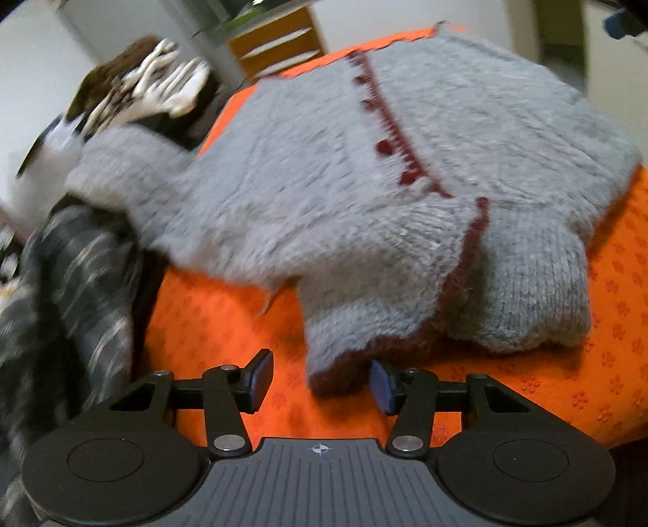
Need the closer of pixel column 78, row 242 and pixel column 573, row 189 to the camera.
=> Pixel column 573, row 189.
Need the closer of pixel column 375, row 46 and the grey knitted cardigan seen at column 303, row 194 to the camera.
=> The grey knitted cardigan seen at column 303, row 194.
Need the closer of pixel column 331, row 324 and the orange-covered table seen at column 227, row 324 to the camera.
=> Pixel column 331, row 324.
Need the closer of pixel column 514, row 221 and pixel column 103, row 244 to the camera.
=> Pixel column 514, row 221.
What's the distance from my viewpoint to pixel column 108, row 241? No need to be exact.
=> About 9 in.
